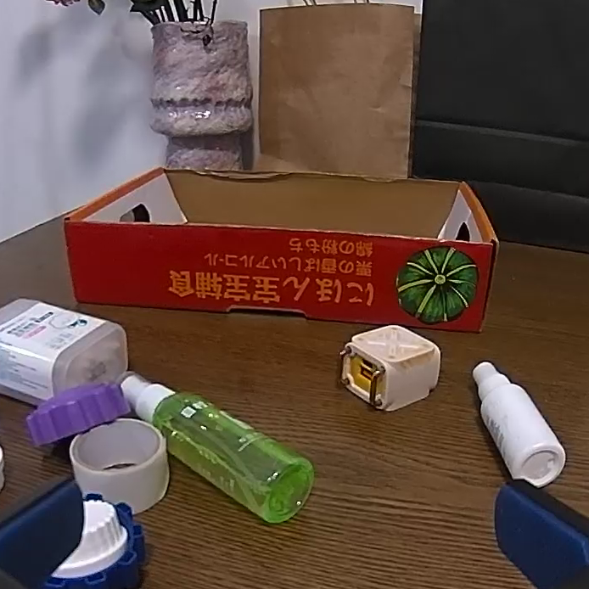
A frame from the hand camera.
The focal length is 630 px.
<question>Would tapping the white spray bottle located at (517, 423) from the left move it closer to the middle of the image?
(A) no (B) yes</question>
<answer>A</answer>
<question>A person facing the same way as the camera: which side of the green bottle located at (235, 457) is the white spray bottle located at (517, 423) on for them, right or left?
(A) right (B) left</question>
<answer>A</answer>
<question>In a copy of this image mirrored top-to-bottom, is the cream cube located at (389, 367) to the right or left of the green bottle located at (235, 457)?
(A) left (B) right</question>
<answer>B</answer>
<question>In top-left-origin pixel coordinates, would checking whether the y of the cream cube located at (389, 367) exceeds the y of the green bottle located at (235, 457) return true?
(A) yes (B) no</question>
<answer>B</answer>
